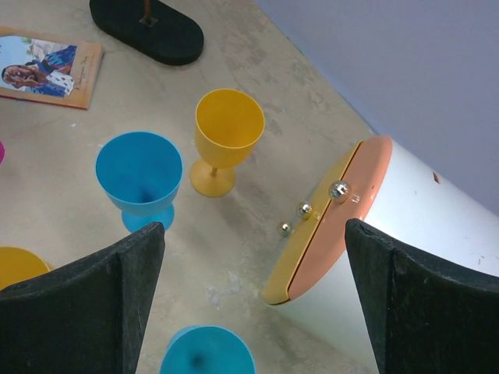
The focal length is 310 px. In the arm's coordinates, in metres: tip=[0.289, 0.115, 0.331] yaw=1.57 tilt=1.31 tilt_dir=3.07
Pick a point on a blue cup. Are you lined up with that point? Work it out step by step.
Blue cup: pixel (139, 167)
Where the gripper would land if lowered vertically: (195, 289)
Gap right in the image ≈ -0.085 m
Gap up in the image ≈ 0.129 m
Image right, in the arm's axes = (cos(yaw), sin(yaw)) = (cos(1.57), sin(1.57)) = (0.001, 1.000)
Image up, in the arm's axes = (-sin(yaw), cos(yaw)) = (-1.000, 0.001)
Move = gap right × image right + gap up × image up = -0.085 × (0.001, 1.000) + 0.129 × (-1.000, 0.001) = (-0.129, -0.085) m
New position = tip + move = (0.289, 0.115) + (-0.129, -0.085) = (0.160, 0.030) m
Length of the move = √((-0.129)² + (-0.085)²) = 0.154 m
Lined up (within 0.02 m)? 0.154 ≥ 0.02, so no
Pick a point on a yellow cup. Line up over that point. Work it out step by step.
Yellow cup: pixel (229, 116)
Where the gripper would land if lowered vertically: (195, 289)
Gap right in the image ≈ 0.019 m
Gap up in the image ≈ 0.207 m
Image right, in the arm's axes = (cos(yaw), sin(yaw)) = (cos(1.57), sin(1.57)) = (0.001, 1.000)
Image up, in the arm's axes = (-sin(yaw), cos(yaw)) = (-1.000, 0.001)
Move = gap right × image right + gap up × image up = 0.019 × (0.001, 1.000) + 0.207 × (-1.000, 0.001) = (-0.207, 0.019) m
New position = tip + move = (0.289, 0.115) + (-0.207, 0.019) = (0.082, 0.134) m
Length of the move = √((-0.207)² + 0.019²) = 0.208 m
Lined up before the move (within 0.02 m)? 0.208 ≥ 0.02, so no
